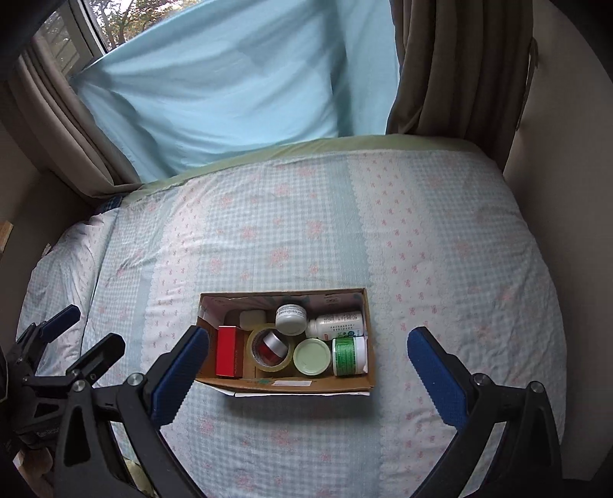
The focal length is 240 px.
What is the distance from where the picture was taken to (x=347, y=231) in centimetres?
54.2

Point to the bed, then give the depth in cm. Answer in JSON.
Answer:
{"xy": [441, 249], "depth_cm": 47.8}

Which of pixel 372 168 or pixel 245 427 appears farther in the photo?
pixel 372 168

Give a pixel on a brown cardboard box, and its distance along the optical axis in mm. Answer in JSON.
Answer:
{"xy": [283, 385], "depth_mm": 357}

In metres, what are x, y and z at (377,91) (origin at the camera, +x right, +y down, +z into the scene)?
(0.275, -0.668, 0.710)

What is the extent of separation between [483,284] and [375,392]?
336mm

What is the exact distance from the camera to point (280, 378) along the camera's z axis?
1.307 ft

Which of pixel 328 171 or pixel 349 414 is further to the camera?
pixel 328 171

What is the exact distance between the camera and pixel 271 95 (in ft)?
2.403

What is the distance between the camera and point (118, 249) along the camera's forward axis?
0.695m

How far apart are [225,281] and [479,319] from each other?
59.3cm

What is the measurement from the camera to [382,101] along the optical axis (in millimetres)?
748

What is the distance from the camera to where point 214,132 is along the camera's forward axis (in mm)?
877

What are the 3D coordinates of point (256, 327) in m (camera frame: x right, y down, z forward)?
(-0.099, 0.130, 0.445)

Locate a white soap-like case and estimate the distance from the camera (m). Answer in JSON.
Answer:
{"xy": [253, 318], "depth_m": 0.475}

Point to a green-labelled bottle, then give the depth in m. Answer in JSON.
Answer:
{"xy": [348, 356], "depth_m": 0.367}

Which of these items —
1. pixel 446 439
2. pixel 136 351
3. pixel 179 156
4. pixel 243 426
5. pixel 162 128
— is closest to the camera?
pixel 446 439

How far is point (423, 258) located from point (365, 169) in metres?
0.302

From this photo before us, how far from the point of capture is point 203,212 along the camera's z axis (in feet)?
2.180

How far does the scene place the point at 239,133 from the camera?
0.893 meters

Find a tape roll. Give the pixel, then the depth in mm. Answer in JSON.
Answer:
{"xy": [256, 360], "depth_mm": 415}

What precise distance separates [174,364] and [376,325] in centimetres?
42.2

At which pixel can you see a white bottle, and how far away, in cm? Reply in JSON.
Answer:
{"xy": [336, 324], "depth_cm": 41.2}
